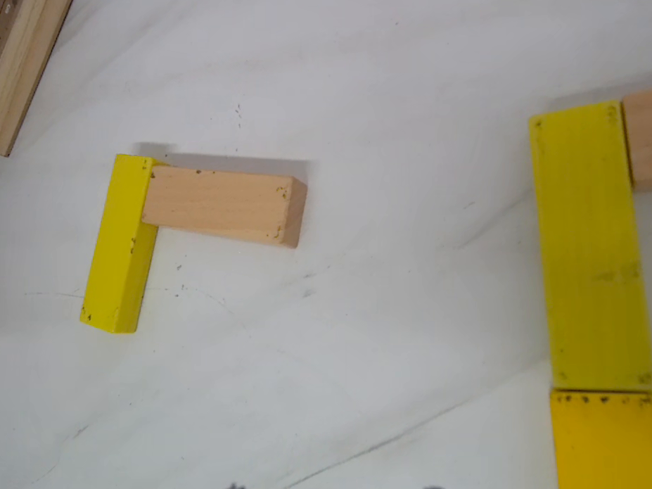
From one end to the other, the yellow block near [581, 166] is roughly 9 cm.
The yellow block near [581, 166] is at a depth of 16 cm.
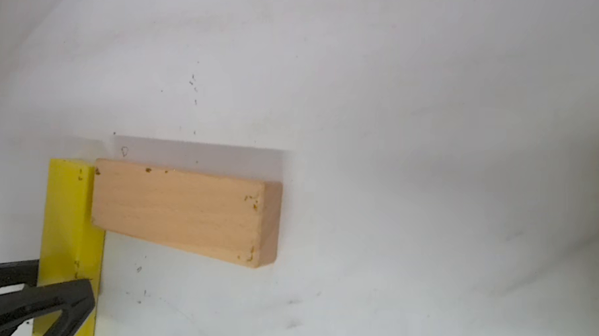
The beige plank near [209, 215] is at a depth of 17 cm.
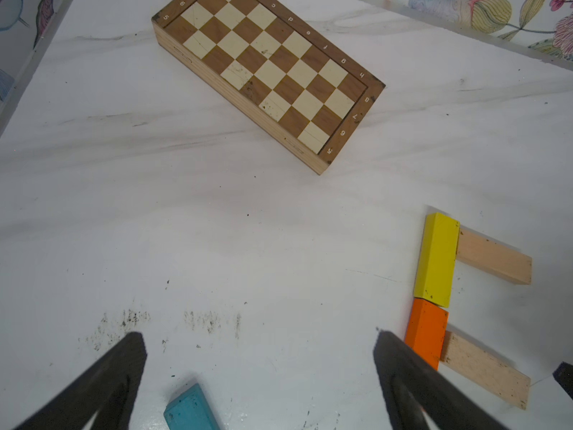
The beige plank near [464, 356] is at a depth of 23 cm.
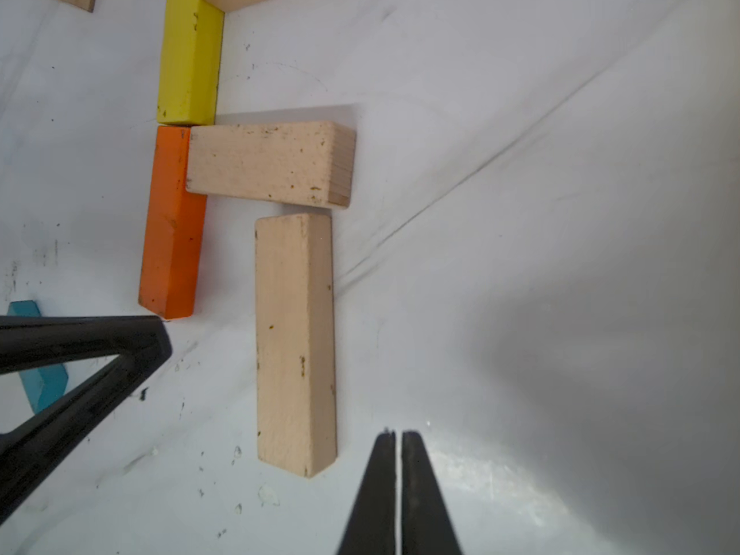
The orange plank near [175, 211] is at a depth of 19 cm.
